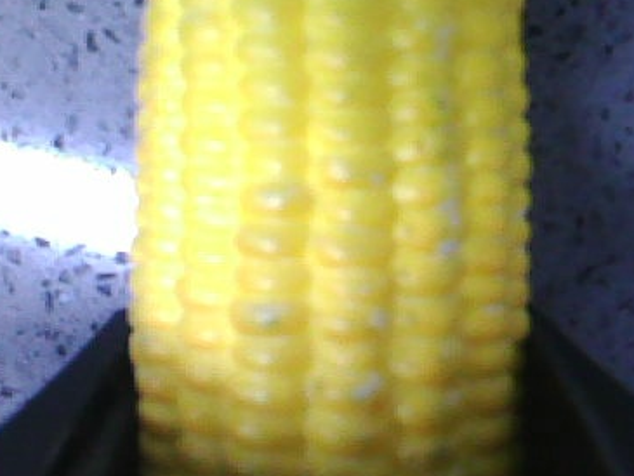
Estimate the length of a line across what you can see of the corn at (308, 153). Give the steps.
Physical span ≈ 4.2 cm
Opposite edges: (139, 151), (527, 156)
Span in pixels = √((527 − 139)² + (156 − 151)²) = 388 px
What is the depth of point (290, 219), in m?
0.082
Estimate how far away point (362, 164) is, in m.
0.083
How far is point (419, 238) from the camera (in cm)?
8.4
